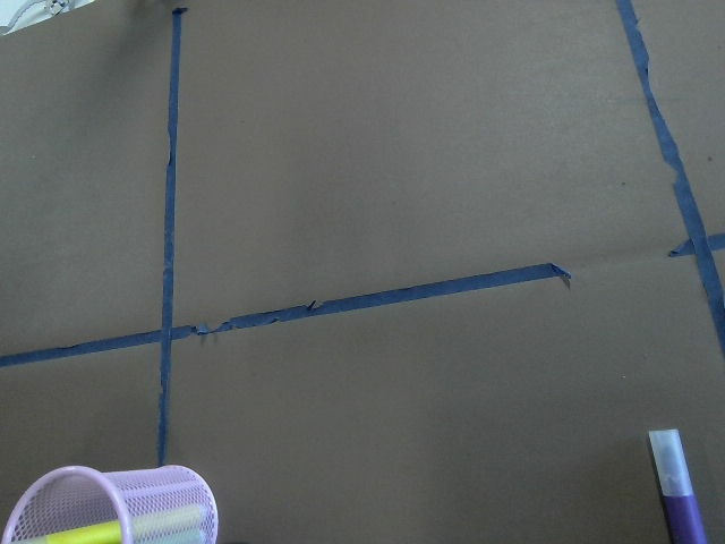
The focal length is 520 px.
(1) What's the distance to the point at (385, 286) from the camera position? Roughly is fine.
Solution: Estimated at 39 centimeters.
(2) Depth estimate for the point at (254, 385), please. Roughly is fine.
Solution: Maybe 40 centimeters.
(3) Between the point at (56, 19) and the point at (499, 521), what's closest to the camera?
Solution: The point at (499, 521) is closer to the camera.
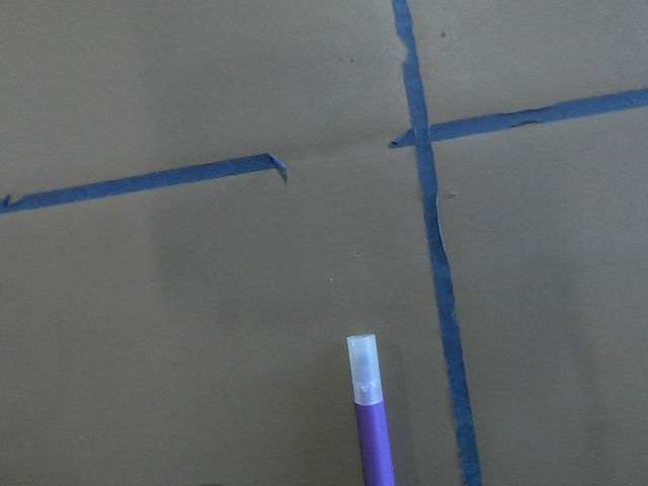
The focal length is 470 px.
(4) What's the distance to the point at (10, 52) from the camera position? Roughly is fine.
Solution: Estimated at 29 centimeters.
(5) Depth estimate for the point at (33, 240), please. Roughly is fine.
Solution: Maybe 28 centimeters.
